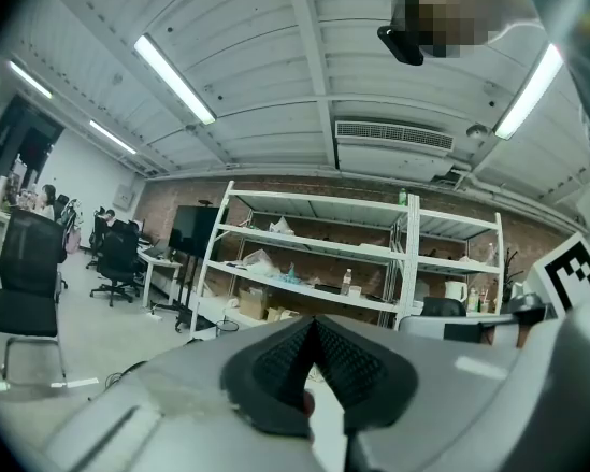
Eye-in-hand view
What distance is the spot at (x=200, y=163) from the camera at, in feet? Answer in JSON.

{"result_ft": 10.2}

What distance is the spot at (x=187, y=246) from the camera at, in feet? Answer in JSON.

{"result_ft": 6.7}

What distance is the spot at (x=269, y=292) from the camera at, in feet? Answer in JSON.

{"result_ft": 5.0}

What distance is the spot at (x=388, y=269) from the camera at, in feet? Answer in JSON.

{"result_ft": 5.1}

